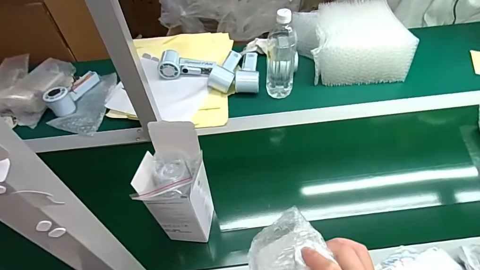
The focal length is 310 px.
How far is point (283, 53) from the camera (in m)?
0.703
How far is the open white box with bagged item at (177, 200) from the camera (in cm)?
50.7
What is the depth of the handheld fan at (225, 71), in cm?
82.5
